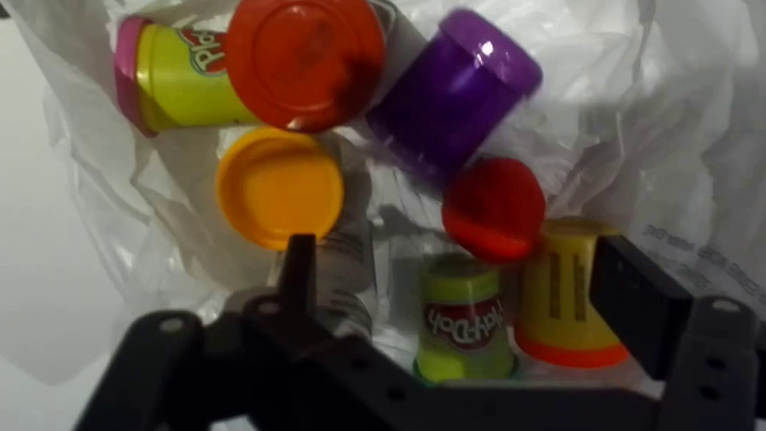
Operator: After rotating the image a quarter turn to the right, would the pink lid near column 130, row 30 sit above or below the purple cup near column 473, row 74?
Robot: Above.
Operator: If you cut out the purple cup near column 473, row 74 and the pink lid near column 130, row 30 and pasted them in a row reversing their left-to-right order, which would be leftmost, the purple cup near column 473, row 74 or the pink lid near column 130, row 30?
Robot: The purple cup.
